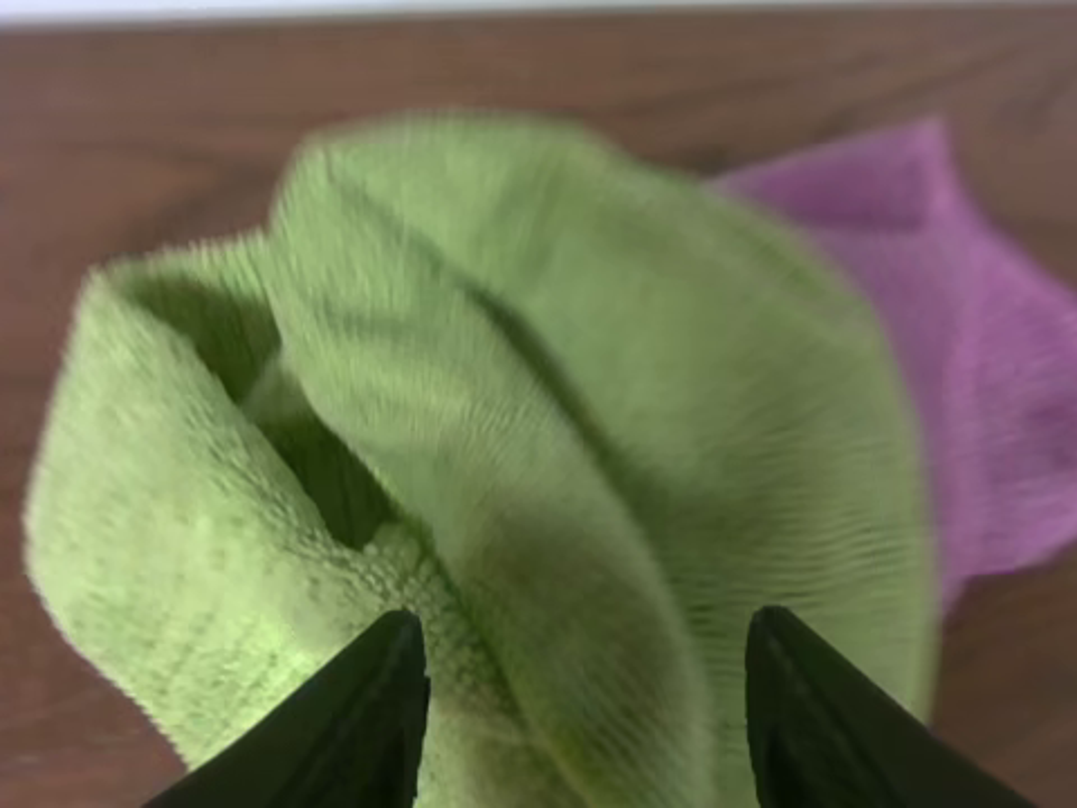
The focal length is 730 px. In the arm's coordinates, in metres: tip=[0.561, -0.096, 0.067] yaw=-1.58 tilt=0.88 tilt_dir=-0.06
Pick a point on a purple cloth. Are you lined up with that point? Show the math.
Purple cloth: pixel (1010, 384)
Spot straight below the gripper: (556, 701)
Error right in the image ≈ 0.120 m
Error up in the image ≈ 0.080 m
Image right, in the arm's axes = (cos(yaw), sin(yaw)) = (cos(-1.58), sin(-1.58)) = (-0.009, -1.000)
Image up, in the arm's axes = (-sin(yaw), cos(yaw)) = (1.000, -0.009)
Move = error right · image right + error up · image up = 0.120 · (-0.009, -1.000) + 0.080 · (1.000, -0.009) = (0.079, -0.121) m
New position = tip + move = (0.561, -0.096) + (0.079, -0.121) = (0.640, -0.217) m
Length of the move = √(0.079² + (-0.121)²) = 0.145 m
Lined up (within 0.02 m)? 0.145 ≥ 0.02, so no
